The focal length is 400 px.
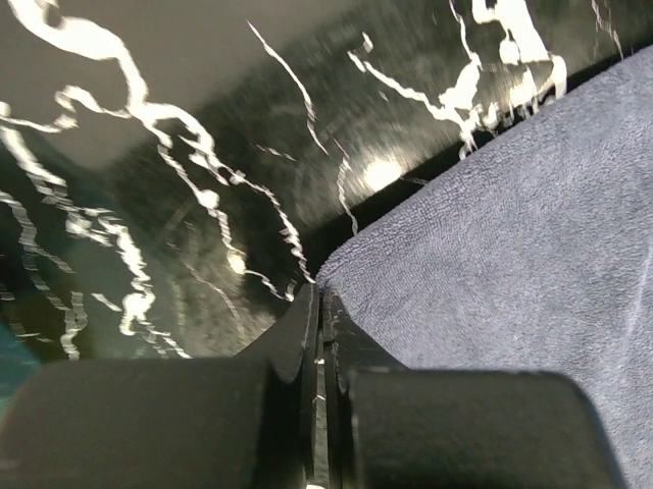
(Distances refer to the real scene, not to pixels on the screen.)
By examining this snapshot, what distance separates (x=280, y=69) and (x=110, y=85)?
0.208 ft

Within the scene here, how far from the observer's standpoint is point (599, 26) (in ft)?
0.521

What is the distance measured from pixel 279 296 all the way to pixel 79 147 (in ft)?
0.325

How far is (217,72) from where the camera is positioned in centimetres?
15.0

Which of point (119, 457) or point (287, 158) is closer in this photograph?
point (119, 457)

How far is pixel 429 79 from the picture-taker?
158 mm

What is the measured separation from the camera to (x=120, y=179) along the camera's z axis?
0.514 ft

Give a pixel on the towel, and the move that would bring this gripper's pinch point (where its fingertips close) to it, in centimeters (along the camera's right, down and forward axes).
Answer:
(510, 256), offset (8.4, -1.6, 2.8)

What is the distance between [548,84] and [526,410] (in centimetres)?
17.1

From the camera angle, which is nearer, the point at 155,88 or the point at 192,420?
the point at 192,420

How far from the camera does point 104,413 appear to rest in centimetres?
3.2

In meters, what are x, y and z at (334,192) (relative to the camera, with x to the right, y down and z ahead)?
(0.003, -0.023, 0.166)

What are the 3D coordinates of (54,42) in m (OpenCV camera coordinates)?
(-0.099, -0.074, 0.142)

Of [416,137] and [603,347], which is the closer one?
[416,137]

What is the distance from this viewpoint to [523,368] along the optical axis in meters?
0.195

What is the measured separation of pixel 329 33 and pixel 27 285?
160mm

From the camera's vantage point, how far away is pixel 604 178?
0.563ft

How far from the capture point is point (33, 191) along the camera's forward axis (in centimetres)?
15.4
